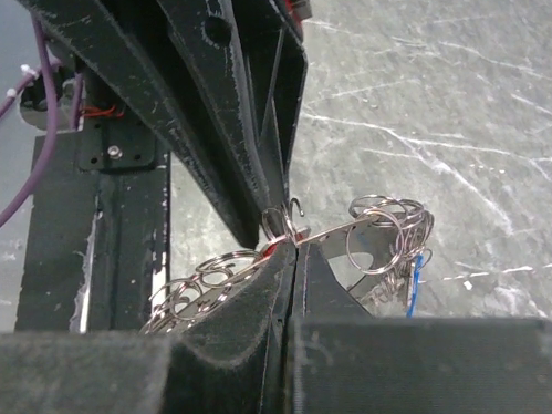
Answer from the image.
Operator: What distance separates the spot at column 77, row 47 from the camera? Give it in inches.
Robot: 5.7in
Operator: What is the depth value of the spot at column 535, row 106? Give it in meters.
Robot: 0.491m
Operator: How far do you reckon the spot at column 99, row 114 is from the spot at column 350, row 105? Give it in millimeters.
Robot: 253mm
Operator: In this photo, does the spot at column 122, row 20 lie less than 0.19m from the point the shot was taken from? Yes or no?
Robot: yes
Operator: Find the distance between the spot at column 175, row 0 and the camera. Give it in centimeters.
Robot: 13.4cm
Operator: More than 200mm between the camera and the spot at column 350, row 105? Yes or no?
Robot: yes
